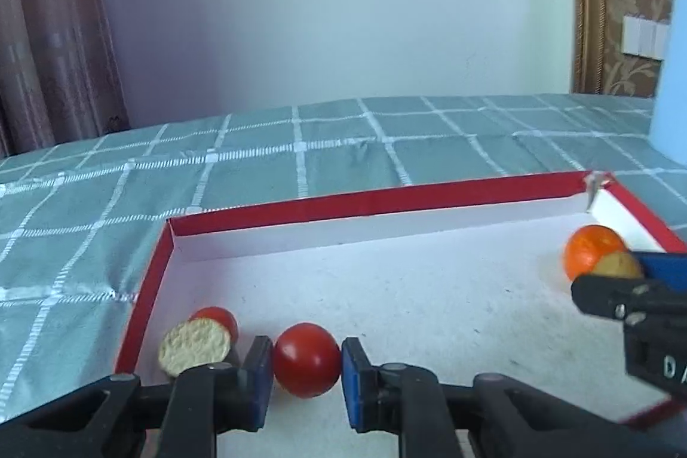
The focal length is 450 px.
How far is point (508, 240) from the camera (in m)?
0.285
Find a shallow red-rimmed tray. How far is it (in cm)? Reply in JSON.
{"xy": [382, 204], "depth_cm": 29.2}
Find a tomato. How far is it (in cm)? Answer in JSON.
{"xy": [306, 359], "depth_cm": 14.0}
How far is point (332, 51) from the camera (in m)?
1.059
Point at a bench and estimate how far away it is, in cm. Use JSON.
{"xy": [322, 141], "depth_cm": 45.7}
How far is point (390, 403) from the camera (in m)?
0.097
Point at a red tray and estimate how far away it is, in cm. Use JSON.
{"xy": [155, 273], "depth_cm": 24.8}
